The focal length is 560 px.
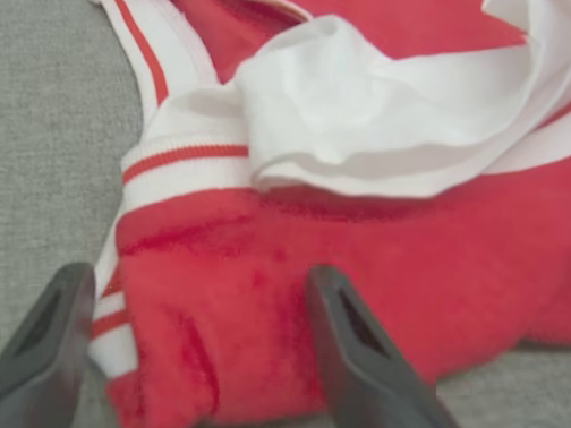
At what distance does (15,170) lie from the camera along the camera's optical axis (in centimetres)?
13.4

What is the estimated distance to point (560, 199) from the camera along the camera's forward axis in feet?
0.45

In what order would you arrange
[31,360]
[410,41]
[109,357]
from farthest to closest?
[410,41]
[109,357]
[31,360]

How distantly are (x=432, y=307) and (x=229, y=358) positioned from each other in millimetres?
43

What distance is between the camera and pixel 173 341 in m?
0.10

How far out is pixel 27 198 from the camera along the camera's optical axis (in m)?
0.13

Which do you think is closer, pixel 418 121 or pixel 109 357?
pixel 109 357

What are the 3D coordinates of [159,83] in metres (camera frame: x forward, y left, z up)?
(0.164, 0.038, 0.039)

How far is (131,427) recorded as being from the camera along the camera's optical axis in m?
0.09

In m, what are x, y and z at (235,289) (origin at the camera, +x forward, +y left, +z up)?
(0.108, 0.010, -0.015)

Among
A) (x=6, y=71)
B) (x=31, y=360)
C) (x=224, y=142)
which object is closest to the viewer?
(x=31, y=360)

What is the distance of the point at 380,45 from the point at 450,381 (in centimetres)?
11.0

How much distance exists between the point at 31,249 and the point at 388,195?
0.08 meters

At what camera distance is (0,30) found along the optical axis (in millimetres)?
179

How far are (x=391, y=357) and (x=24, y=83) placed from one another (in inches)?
5.30

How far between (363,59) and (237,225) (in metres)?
0.05

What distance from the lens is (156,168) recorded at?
4.59 inches

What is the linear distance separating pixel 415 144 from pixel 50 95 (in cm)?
10.4

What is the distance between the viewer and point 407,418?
0.07m

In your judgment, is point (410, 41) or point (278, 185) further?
point (410, 41)

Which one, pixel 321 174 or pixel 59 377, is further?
pixel 321 174

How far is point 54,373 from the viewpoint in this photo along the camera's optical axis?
7.4 centimetres

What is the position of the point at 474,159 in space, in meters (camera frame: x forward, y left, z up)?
(0.126, -0.041, 0.012)
